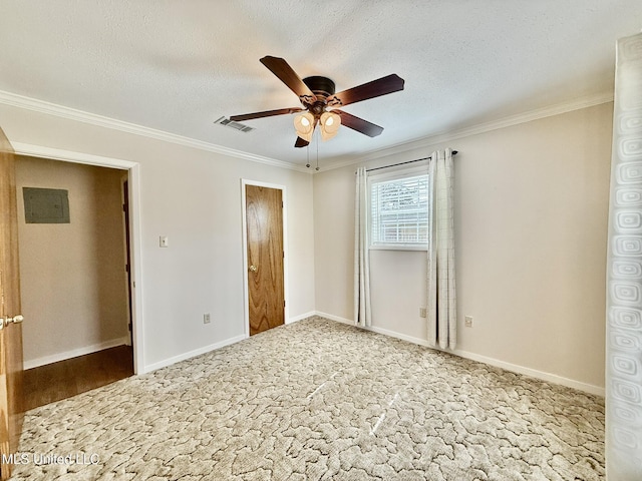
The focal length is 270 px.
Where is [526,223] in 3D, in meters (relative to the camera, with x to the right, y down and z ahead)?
(2.00, -0.16, 2.60)

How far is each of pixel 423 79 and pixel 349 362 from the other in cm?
275

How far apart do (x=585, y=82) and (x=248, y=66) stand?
98.9 inches

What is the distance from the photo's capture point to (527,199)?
2.59m

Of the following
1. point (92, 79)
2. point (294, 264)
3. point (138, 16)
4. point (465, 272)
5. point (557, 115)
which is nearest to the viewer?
point (138, 16)

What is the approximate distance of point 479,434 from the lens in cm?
187

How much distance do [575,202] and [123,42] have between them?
11.7 ft

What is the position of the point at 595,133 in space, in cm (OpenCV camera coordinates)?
(232, -90, 226)

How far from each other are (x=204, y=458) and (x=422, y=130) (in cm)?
349

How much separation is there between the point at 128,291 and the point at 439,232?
392cm

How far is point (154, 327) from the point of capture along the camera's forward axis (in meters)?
2.87

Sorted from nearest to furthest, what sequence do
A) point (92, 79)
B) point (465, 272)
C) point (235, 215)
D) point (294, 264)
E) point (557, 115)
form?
point (92, 79) → point (557, 115) → point (465, 272) → point (235, 215) → point (294, 264)

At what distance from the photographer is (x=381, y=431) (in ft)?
6.29

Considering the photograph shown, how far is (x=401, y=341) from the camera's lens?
3.51 meters

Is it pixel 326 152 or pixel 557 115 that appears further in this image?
pixel 326 152

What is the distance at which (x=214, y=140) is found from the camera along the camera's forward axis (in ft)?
10.5

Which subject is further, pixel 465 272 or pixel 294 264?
pixel 294 264

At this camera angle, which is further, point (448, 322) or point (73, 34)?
point (448, 322)

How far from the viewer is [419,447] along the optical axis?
5.82 ft

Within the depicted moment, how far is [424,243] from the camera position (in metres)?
3.32

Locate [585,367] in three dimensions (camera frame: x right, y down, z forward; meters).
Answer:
(2.31, 1.11, 2.34)

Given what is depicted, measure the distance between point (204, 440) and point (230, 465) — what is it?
1.06 feet

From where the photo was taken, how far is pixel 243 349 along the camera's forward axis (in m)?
3.34
